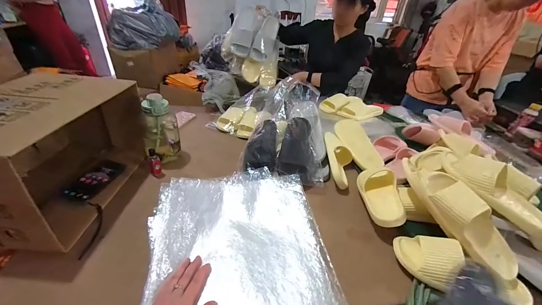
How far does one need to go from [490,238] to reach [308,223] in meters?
0.403

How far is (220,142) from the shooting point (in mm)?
1107

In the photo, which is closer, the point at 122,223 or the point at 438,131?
the point at 122,223

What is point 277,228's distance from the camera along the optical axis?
0.569 m

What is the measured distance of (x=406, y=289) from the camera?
0.499 meters

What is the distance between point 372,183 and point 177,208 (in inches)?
23.82

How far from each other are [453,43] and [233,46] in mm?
1168

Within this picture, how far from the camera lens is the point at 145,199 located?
680 millimetres

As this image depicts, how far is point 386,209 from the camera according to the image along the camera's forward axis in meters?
0.623

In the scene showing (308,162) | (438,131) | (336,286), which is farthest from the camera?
(438,131)

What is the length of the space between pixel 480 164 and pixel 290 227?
19.75 inches

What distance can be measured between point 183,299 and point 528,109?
181.5 centimetres

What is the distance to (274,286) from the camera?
0.461 m

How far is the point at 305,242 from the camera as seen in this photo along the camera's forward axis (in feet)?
1.776

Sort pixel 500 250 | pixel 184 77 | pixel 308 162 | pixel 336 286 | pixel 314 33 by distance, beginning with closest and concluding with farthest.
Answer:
pixel 336 286 → pixel 500 250 → pixel 308 162 → pixel 314 33 → pixel 184 77

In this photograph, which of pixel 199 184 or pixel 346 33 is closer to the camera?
pixel 199 184

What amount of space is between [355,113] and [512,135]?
91.8 cm

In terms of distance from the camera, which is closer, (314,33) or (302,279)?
(302,279)

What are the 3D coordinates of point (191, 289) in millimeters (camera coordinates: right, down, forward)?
(-148, 254, 439)

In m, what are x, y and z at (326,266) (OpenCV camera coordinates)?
(0.118, 0.241, 0.502)

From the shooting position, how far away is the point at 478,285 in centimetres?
40.4

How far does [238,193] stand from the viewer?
642mm

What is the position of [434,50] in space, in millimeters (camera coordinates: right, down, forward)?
(949, -594, 1376)
